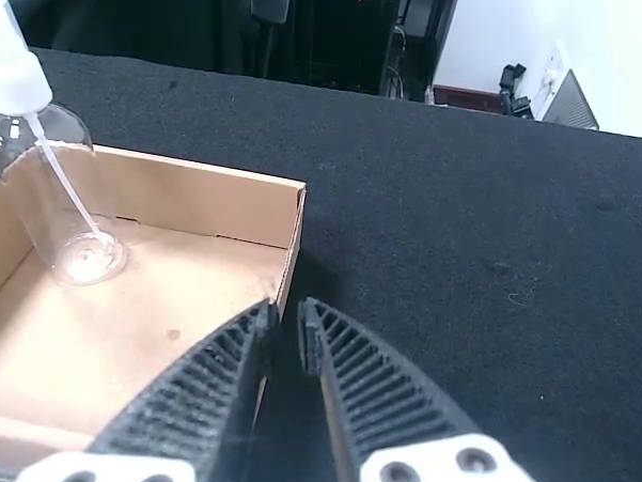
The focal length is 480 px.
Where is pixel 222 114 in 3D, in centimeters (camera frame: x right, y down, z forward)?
(-7.3, -9.4, 35.7)

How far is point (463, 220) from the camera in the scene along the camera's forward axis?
0.30 m

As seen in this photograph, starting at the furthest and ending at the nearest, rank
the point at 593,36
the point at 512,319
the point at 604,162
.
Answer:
the point at 593,36
the point at 604,162
the point at 512,319

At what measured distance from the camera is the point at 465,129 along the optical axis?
0.36 meters

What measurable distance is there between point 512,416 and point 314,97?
26.4 cm

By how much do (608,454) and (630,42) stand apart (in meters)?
1.09

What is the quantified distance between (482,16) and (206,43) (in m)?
1.30

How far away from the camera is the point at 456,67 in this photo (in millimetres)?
1746

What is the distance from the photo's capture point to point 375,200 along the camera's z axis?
310 mm

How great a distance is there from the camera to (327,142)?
343mm

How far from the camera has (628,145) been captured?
0.37 meters

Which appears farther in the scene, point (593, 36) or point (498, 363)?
point (593, 36)

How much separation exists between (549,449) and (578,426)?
20 mm

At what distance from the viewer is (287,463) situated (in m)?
0.21

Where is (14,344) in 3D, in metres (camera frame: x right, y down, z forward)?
(-0.152, 0.051, 0.241)

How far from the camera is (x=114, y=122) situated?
1.122 ft

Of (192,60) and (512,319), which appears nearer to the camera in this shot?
(512,319)

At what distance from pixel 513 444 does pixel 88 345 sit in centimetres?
20.9

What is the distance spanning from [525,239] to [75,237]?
254mm

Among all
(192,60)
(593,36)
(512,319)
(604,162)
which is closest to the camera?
(512,319)

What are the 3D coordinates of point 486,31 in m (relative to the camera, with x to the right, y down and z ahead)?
(0.556, -0.704, 1.628)

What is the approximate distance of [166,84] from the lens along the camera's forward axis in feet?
1.24

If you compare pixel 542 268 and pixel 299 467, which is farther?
pixel 542 268
